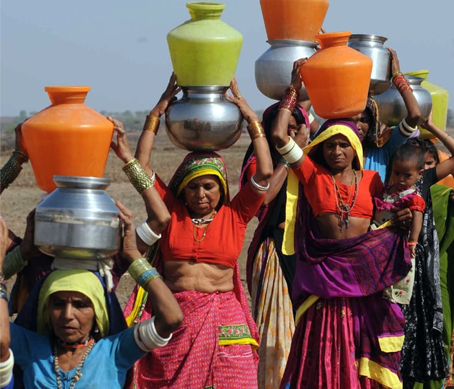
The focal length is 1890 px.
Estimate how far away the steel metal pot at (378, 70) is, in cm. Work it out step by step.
Endpoints: (353, 33), (380, 94)
True size ≈ 43.1 cm
Size in the image = √((380 − 353)² + (94 − 33)²) = 67 px
Depth = focal length × true size ÷ size in the image = 1890 × 43.1 ÷ 67 = 1215.8 cm
